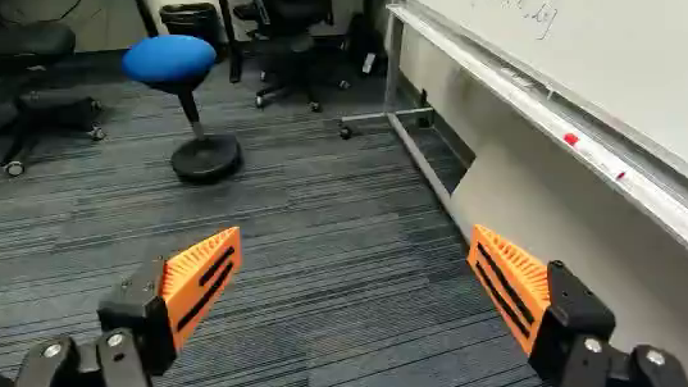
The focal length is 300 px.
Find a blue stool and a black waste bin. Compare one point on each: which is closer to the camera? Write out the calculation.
Blue stool: at (171, 63), depth: about 108.9 cm
Black waste bin: at (187, 18), depth: about 221.5 cm
Compare the depths: 108.9 < 221.5
Answer: blue stool
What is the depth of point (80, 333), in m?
0.934
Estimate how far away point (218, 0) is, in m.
2.410
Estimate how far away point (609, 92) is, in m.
0.541
